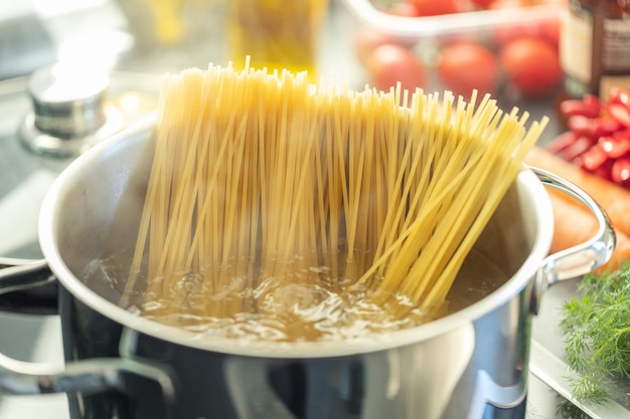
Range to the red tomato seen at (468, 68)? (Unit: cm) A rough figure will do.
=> 100
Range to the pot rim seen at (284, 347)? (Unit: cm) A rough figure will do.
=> 52
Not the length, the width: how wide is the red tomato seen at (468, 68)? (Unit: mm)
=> 41
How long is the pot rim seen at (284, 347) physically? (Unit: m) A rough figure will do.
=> 0.19
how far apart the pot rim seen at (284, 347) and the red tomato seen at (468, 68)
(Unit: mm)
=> 522
